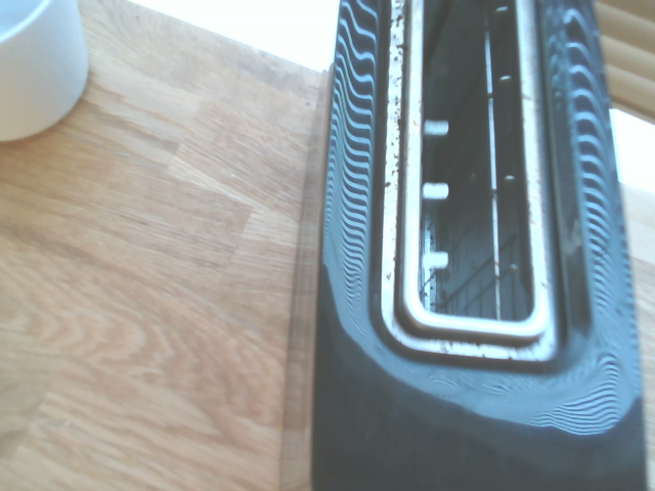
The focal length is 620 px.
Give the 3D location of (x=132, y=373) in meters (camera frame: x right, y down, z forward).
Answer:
(-0.091, 0.062, 0.289)

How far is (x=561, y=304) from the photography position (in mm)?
163

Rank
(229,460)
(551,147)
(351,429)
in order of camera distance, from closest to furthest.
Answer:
1. (351,429)
2. (551,147)
3. (229,460)

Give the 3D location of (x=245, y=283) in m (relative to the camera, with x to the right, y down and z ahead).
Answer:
(-0.042, 0.022, 0.311)

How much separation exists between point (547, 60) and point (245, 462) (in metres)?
0.207

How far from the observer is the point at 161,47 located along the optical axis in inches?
13.89

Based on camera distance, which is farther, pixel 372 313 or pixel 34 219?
pixel 34 219

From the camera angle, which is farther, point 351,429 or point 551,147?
point 551,147

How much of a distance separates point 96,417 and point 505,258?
198mm

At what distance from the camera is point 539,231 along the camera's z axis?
0.567 feet

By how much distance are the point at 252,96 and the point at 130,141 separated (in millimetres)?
71

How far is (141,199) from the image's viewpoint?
32.0 centimetres

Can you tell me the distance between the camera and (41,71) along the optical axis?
0.287 m

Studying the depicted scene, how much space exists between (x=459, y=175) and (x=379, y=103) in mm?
61

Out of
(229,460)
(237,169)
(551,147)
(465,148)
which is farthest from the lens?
(237,169)

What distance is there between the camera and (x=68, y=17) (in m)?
0.288

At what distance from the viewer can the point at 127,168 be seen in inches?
12.81

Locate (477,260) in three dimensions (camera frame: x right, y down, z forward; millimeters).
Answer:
(49, 7, 205)

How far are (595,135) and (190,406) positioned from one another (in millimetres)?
205

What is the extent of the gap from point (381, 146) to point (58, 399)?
0.199 metres

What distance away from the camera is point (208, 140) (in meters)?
0.336

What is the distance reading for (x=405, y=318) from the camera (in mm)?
157

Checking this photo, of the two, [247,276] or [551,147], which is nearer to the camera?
[551,147]
